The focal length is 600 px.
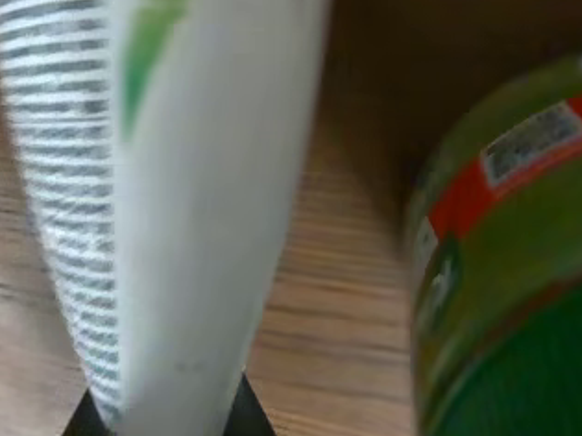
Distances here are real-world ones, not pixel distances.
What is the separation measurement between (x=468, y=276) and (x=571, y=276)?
1.4 cm

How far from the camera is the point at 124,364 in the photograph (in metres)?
0.063

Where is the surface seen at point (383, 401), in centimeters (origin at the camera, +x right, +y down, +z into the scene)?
(2.0, 4.2, 14.8)

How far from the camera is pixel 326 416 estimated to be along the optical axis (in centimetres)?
15.2

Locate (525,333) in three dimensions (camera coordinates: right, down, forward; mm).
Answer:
(23, 12, 67)

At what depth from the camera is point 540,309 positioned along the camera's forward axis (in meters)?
0.067

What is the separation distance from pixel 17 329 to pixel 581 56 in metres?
0.143

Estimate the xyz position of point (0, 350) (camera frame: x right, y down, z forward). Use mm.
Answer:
(-82, 38, 162)

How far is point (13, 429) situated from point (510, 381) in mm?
161

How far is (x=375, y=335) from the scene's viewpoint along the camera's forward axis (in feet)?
0.459

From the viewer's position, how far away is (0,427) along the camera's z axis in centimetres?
17.6

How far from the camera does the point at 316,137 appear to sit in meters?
0.120

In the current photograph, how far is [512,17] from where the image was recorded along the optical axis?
0.349 ft

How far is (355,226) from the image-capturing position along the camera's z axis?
5.05 inches

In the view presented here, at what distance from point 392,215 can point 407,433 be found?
5.7 cm

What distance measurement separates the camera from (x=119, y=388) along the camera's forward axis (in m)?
0.063
